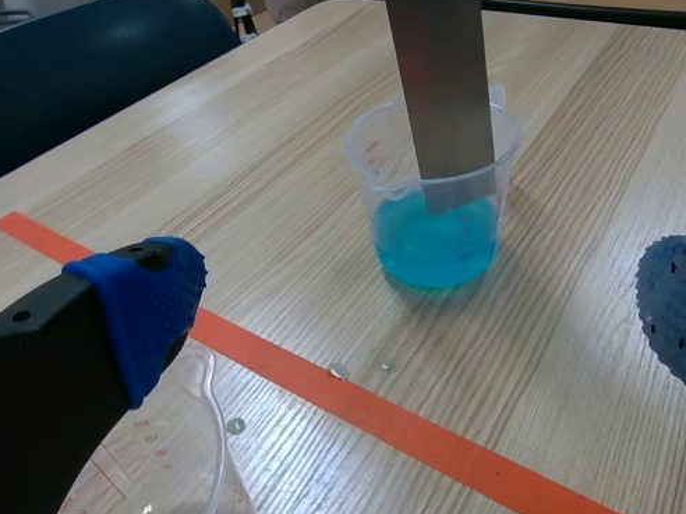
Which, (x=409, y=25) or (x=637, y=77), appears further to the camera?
(x=637, y=77)

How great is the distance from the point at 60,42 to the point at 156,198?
29.4 cm

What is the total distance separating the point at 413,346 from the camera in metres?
0.295

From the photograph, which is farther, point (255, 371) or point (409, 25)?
point (255, 371)

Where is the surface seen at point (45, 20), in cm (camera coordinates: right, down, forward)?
(-32.1, -25.7, 59.9)

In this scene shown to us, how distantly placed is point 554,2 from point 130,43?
0.502 metres

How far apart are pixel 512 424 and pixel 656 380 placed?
2.94 inches

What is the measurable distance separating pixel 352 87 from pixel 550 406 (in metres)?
0.383

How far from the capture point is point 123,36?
2.080 feet

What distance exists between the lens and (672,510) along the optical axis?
21.3 cm

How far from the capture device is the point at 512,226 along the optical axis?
1.158ft

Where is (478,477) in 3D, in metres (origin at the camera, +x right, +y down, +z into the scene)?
(0.059, 0.096, 0.237)

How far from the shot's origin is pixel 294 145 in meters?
0.469

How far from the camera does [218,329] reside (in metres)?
0.327

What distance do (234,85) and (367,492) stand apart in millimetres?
460

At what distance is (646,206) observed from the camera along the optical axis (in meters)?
0.347

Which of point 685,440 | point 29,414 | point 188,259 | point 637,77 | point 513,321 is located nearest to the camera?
point 29,414

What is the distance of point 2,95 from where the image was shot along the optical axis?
56.7 centimetres

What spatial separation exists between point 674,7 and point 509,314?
49.0 cm

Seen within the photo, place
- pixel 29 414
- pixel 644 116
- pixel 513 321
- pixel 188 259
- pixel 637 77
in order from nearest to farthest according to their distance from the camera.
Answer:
pixel 29 414
pixel 188 259
pixel 513 321
pixel 644 116
pixel 637 77

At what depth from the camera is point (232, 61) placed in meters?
0.627

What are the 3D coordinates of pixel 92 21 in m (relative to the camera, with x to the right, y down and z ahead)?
(-0.282, -0.266, 0.622)

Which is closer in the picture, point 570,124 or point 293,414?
point 293,414
